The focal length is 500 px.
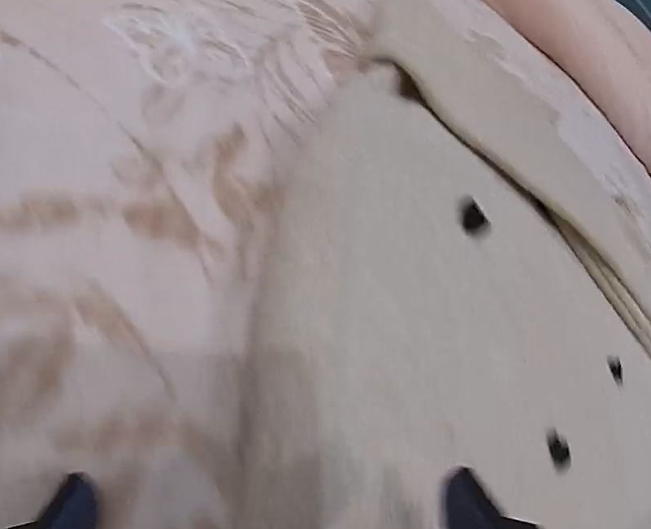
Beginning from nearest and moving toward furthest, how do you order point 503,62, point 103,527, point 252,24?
point 103,527, point 252,24, point 503,62

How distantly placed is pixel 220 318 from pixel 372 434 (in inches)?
2.57

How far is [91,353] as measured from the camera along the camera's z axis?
4.84 inches

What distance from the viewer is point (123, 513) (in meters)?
0.11

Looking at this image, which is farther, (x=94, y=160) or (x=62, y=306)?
(x=94, y=160)

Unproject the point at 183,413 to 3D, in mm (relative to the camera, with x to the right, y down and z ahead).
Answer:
(-39, 41, 131)

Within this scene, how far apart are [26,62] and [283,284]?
0.437ft

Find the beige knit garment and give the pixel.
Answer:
[448, 330]

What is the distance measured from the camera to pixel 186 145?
0.600 feet

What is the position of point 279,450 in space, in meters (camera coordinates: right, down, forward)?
(-0.013, 0.055, 0.142)

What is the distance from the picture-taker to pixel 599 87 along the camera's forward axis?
2.988 feet

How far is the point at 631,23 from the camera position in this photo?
1.10m

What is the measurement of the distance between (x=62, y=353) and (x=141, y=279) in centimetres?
3.4

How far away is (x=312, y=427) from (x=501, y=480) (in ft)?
0.33

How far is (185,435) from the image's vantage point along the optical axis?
12.8cm

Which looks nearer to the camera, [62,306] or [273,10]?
[62,306]

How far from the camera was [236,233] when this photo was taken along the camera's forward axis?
0.575 feet

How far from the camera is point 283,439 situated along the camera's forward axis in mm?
144
